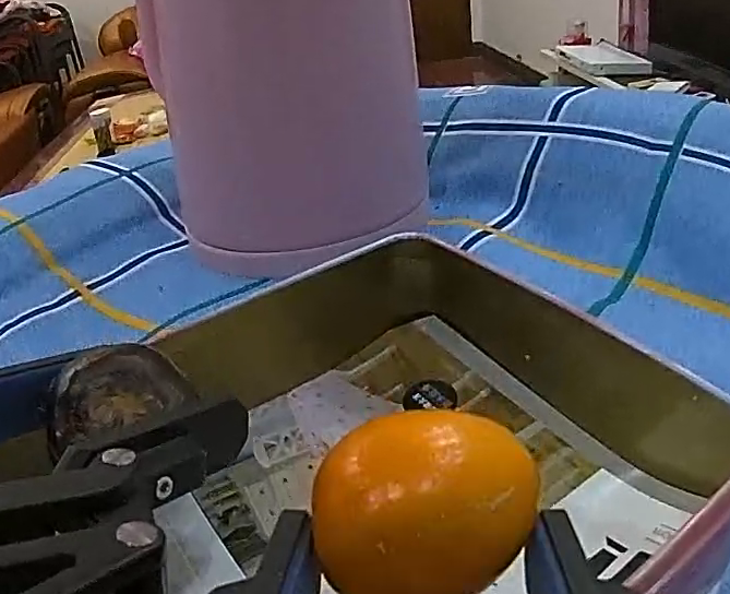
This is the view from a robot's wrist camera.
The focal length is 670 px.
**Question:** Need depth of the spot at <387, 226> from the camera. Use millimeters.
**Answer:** around 335 millimeters

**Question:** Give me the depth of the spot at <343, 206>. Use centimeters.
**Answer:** around 31.9 centimeters

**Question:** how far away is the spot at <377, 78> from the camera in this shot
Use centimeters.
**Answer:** around 30.3 centimeters

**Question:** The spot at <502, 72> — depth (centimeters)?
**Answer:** around 376.4 centimeters

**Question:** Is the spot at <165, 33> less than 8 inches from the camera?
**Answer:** nope

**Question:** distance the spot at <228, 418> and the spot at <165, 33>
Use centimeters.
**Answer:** around 22.4 centimeters

